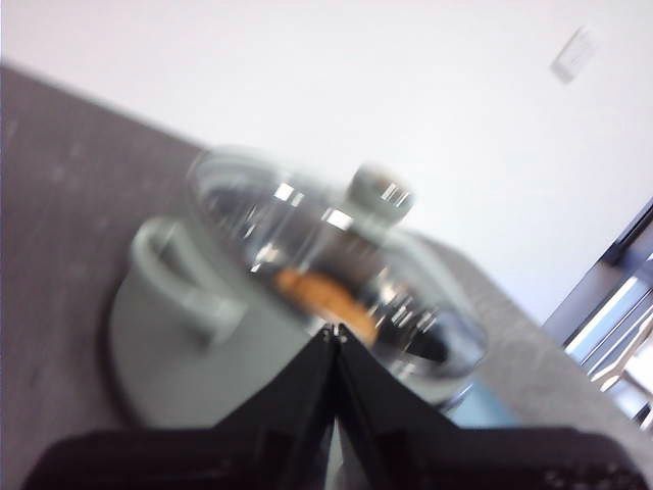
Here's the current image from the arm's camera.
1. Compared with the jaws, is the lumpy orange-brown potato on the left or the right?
left
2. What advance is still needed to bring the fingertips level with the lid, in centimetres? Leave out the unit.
24.2
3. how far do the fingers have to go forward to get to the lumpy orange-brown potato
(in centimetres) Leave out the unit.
19.5
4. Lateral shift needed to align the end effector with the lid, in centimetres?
left 0.5
